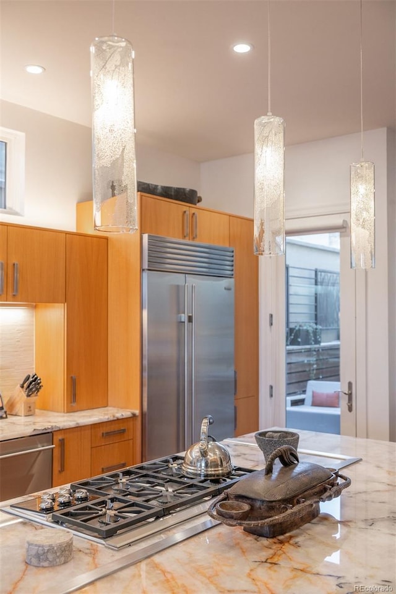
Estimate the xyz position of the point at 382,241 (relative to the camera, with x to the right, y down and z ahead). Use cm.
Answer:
(132, -40, 407)

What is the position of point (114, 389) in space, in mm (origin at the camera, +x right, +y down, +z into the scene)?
(-545, 608, 3711)

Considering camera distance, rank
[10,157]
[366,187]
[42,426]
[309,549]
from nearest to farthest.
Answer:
[309,549] → [366,187] → [42,426] → [10,157]

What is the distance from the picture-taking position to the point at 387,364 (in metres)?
4.07

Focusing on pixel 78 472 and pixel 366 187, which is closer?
pixel 366 187

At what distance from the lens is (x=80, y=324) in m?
3.61

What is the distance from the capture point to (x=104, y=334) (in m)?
3.76

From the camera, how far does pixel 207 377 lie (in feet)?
13.2

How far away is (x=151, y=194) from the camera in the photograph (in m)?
3.96

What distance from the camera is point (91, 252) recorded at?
3701 millimetres

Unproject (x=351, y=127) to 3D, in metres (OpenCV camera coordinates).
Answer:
(1.12, -1.24, 4.13)

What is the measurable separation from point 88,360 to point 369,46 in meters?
2.44

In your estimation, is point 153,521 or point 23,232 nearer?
point 153,521

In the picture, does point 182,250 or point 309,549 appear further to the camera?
point 182,250

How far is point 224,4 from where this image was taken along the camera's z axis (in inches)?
98.2

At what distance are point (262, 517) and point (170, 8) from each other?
2168mm

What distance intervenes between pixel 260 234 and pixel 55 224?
8.49 feet

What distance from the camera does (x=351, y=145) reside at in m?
4.29

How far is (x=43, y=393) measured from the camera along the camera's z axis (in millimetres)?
3637

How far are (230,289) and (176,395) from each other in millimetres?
970

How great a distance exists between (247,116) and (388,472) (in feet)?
8.72

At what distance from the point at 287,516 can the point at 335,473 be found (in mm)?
384

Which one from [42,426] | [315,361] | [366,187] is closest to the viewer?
[366,187]
